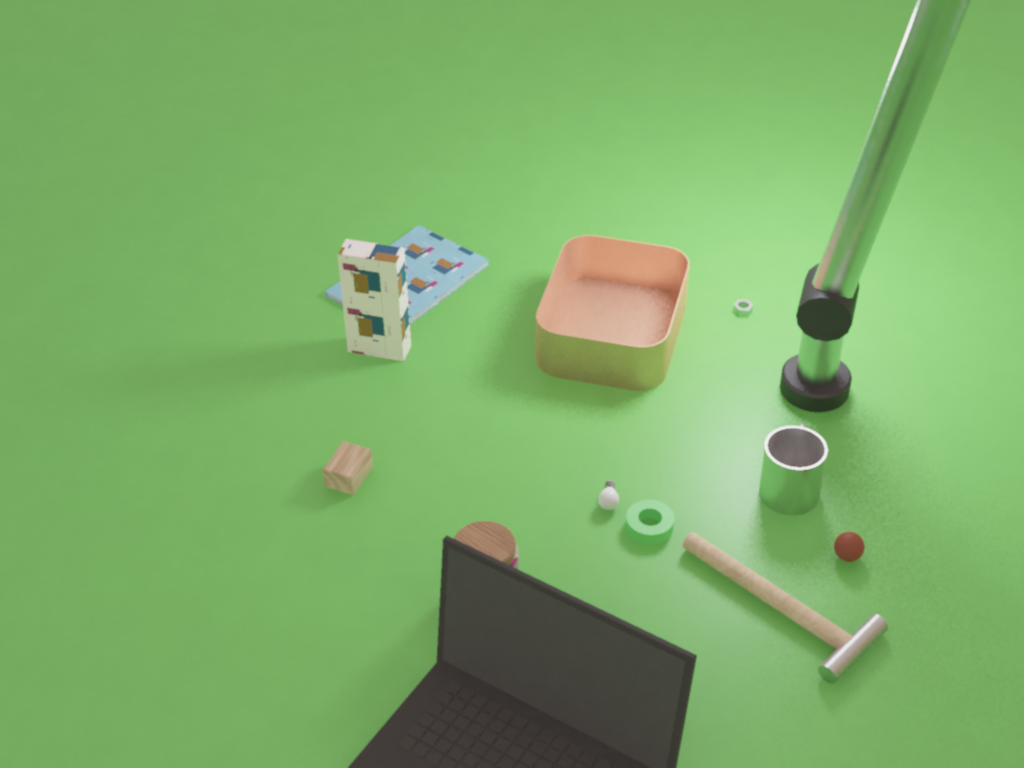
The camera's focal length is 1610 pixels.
Please report how much more distance separates the camera from the ball at (x=849, y=546) than from the point at (x=600, y=633). [metres] A rough figure will do. Tell me briefly. Just about 0.3 metres.
How much is the distance from the ball at (x=849, y=546) to the bulb at (x=609, y=496) (metres)? A rough figure will do. Tell me briefly. Looks like 0.3 metres.
how far is it the point at (x=437, y=732) to the nut at (x=743, y=308)
[metres] A rough figure will do. Answer in a sentence. I'd say 0.9 metres.
What distance separates the point at (x=644, y=701) from the camera (metres)? A rough figure will do. Tell me briefly. 1.8 metres.
